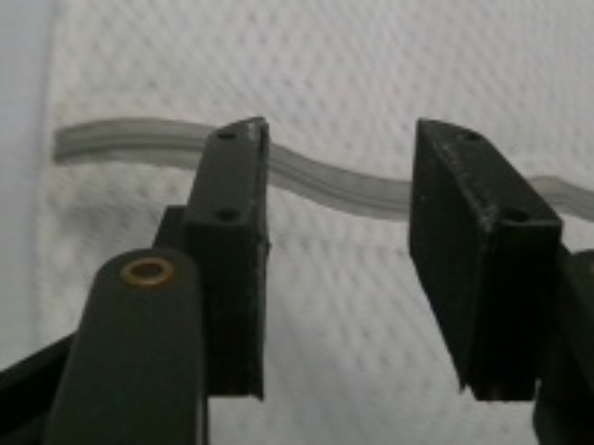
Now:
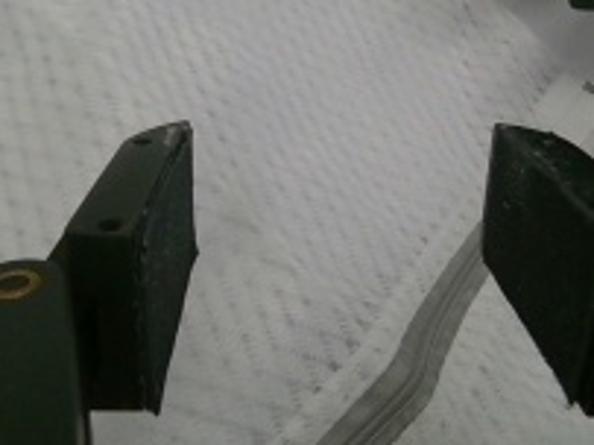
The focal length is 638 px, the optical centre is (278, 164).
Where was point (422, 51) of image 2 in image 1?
out of view
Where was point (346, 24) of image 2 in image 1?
out of view
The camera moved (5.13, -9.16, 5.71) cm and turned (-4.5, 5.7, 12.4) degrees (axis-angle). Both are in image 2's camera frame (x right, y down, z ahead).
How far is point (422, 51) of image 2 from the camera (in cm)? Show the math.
Match in image 1: out of view, so can't triangulate
Depth by eye ≈ 22.3 cm
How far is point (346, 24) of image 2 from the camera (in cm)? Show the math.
Match in image 1: out of view, so can't triangulate
Depth by eye ≈ 21.7 cm
